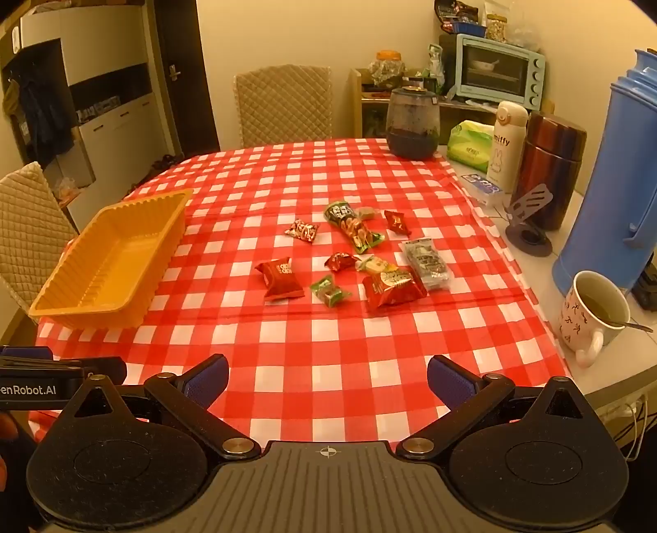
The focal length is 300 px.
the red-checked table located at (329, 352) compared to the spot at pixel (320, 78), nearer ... The red-checked table located at (329, 352)
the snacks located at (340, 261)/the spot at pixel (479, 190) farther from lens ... The spot at pixel (479, 190)
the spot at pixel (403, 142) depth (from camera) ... 62.3 centimetres
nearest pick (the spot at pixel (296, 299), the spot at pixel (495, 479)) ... The spot at pixel (495, 479)
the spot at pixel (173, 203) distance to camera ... 46.4 centimetres
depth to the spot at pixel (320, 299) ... 35.4 centimetres
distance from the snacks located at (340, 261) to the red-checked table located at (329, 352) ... 12.6 centimetres
